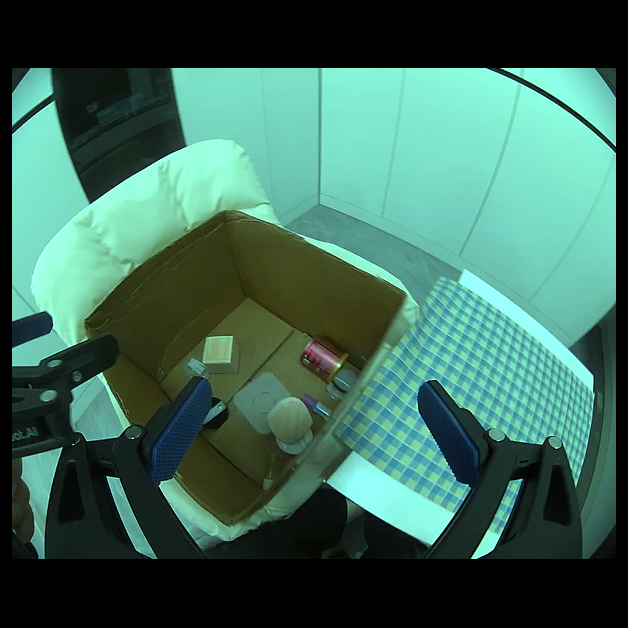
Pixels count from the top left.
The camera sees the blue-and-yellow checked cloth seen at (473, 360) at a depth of 389 millimetres.
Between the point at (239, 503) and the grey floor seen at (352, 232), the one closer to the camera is the point at (239, 503).
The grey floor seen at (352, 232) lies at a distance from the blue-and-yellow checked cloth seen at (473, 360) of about 1064 millimetres.
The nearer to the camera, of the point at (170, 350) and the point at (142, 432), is the point at (142, 432).
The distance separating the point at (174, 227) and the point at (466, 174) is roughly 1083 millimetres.
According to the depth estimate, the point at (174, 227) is 406 millimetres from the camera.
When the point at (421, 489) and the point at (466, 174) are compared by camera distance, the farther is the point at (466, 174).
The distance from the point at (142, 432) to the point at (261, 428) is 313 millimetres.
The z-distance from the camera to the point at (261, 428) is 344 millimetres.
